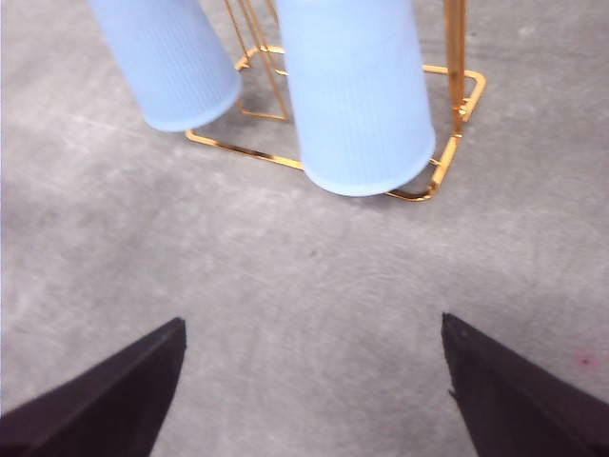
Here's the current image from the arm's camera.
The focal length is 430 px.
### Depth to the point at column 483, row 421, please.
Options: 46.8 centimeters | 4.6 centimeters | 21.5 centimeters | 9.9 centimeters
9.9 centimeters

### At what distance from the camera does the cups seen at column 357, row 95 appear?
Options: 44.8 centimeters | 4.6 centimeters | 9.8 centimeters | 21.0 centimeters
21.0 centimeters

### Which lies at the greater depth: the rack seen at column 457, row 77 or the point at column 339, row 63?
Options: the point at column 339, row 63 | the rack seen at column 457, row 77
the rack seen at column 457, row 77

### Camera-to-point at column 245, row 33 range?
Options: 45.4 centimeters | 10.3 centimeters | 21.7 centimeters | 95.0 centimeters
45.4 centimeters

